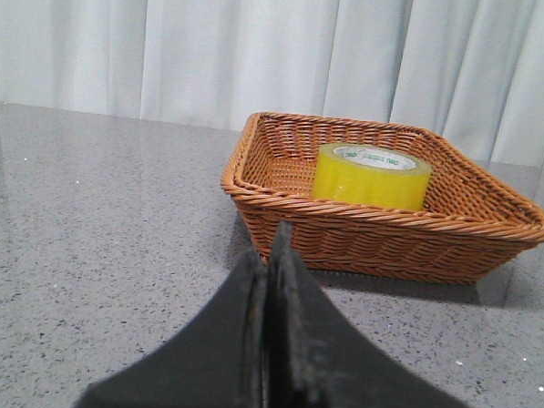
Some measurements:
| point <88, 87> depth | 0.768 m. |
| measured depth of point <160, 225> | 0.393 m. |
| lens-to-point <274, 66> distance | 0.744 m. |
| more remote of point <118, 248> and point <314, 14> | Point <314, 14>. |
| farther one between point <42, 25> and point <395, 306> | Point <42, 25>. |
